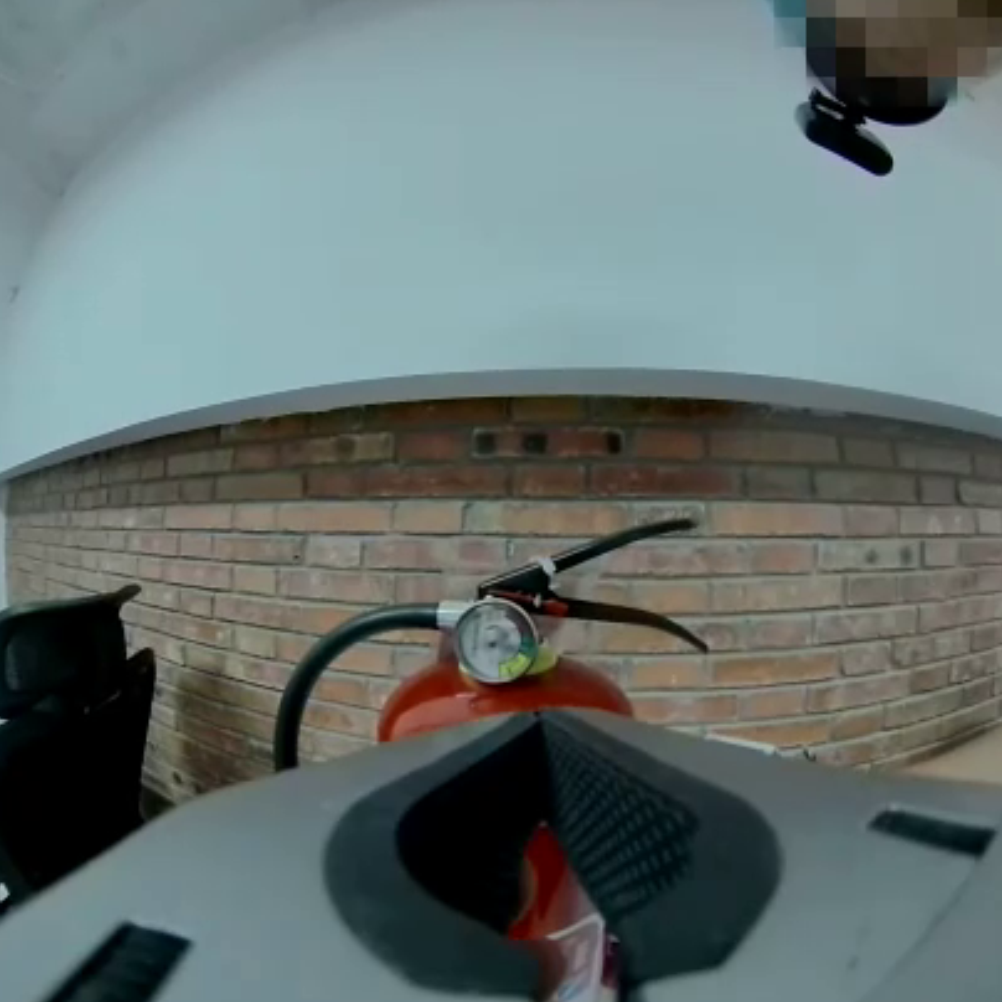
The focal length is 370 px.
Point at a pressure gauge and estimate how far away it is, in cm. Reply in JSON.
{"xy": [497, 636], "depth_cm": 15.5}
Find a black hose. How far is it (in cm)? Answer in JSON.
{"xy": [375, 623], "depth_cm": 17.8}
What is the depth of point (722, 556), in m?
0.532
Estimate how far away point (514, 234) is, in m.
0.419
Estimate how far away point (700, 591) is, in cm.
53.3
